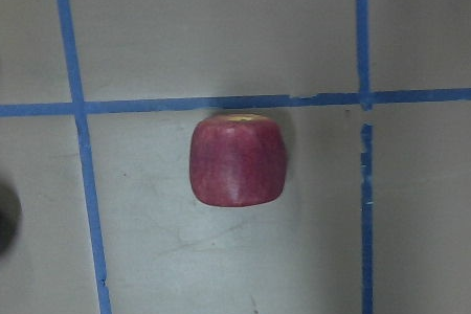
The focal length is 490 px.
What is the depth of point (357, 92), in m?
0.406
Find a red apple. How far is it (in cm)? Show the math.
Pixel: (238, 150)
Endpoints: (189, 160), (286, 160)
Span in the image = 286 - 189 = 97 px
Physical span ≈ 7.3 cm
Depth = focal length * physical span / span in the image = 490 * 7.3 / 97 = 36.9 cm
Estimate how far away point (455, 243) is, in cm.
43.7
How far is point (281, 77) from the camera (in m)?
0.403
